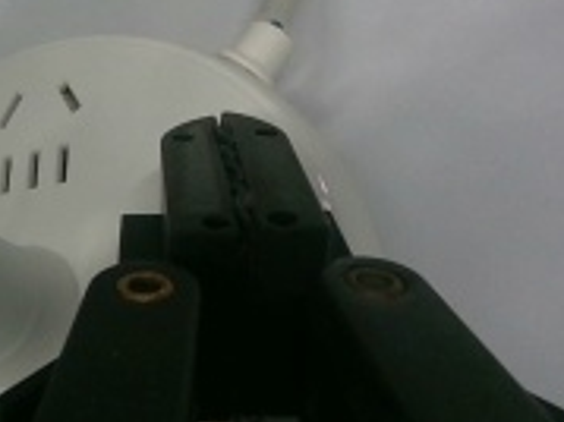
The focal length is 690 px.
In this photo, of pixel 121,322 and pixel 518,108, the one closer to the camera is pixel 121,322.
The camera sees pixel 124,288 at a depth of 70 mm.
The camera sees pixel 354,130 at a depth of 144 mm.
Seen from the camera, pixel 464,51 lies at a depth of 144 mm.
